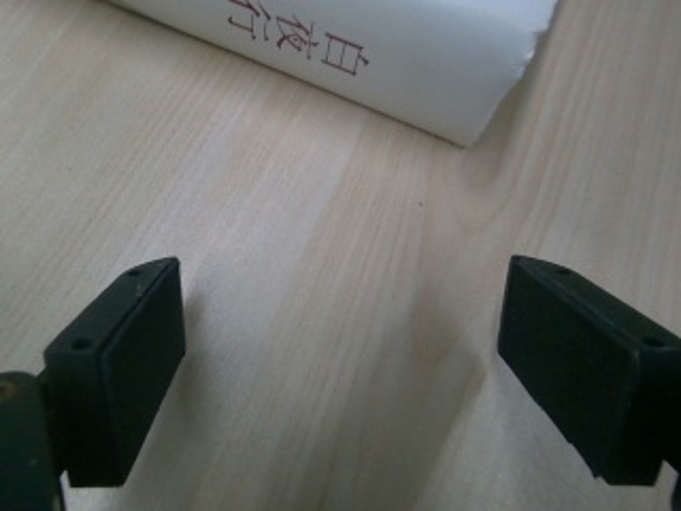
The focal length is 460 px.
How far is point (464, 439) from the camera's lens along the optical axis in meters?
0.107

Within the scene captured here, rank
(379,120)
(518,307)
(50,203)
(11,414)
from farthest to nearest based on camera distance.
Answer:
(379,120), (50,203), (518,307), (11,414)

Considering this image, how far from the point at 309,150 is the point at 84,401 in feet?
0.289

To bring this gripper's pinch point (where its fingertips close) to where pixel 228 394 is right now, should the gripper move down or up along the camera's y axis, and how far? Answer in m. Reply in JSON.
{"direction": "down", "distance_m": 0.024}

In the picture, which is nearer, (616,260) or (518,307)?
(518,307)

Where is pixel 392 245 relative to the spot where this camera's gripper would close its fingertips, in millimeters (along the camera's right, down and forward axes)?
(14, -10, 8)

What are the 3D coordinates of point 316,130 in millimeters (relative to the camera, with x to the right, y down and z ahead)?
(-7, -35, 131)

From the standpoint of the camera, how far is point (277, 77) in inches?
5.34

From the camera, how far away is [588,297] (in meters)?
0.076

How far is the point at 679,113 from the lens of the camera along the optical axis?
153mm

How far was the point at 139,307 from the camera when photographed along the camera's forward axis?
2.82 inches

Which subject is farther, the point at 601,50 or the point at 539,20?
the point at 601,50

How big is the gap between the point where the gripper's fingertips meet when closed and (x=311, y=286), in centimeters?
0.6

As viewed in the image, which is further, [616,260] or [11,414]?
[616,260]

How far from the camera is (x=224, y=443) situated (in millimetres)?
98

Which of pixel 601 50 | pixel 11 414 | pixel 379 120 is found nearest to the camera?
pixel 11 414

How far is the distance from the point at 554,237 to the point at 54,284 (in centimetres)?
12.9

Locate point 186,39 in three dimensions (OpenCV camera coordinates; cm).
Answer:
(-4.7, -6.6, 13.6)

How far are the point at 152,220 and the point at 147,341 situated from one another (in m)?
0.050

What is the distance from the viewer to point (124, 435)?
0.065m

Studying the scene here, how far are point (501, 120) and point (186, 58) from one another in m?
0.096

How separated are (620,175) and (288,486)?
0.408ft

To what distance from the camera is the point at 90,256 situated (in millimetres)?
108

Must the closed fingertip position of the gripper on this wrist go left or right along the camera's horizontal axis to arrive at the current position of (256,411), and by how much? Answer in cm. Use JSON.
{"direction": "left", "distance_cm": 1.8}

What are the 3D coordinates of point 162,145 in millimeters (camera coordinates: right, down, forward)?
(-49, -30, 122)

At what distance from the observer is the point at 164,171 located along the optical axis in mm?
119

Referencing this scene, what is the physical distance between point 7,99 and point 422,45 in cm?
11.2
